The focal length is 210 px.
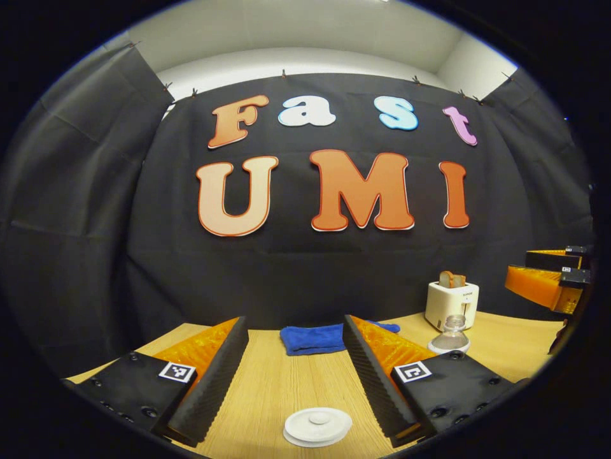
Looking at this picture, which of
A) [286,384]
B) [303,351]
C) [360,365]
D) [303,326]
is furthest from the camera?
[303,326]

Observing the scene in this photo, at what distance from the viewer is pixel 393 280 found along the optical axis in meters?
0.660

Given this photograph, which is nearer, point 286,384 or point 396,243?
point 286,384

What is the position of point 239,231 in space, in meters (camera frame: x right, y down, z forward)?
(-0.227, 0.009, 0.676)

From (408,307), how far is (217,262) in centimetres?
74.0

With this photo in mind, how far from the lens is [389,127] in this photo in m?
0.704

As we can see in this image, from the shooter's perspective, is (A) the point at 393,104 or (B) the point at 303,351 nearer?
(B) the point at 303,351

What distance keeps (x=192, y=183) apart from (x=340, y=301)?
28.96 inches

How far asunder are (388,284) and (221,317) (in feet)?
2.065

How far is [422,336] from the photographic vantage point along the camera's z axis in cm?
47.8

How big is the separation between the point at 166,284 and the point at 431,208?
107.8 centimetres

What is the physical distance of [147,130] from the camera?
2.056 feet

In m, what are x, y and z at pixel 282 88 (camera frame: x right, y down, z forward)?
(-0.095, -0.738, 0.728)

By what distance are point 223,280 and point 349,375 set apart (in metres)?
0.536

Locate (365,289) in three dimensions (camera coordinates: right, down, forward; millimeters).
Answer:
(211, 233, 659)

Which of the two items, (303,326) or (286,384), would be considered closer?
(286,384)

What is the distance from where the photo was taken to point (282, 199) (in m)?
0.682

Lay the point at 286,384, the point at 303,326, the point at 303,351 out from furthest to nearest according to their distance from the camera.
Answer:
the point at 303,326, the point at 303,351, the point at 286,384

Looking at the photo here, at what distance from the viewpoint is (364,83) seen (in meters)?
0.735

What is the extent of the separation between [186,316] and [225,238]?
16.11 inches

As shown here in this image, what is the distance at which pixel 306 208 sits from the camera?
2.229 feet

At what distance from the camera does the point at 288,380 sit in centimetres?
33.4

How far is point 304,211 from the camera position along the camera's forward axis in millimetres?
678
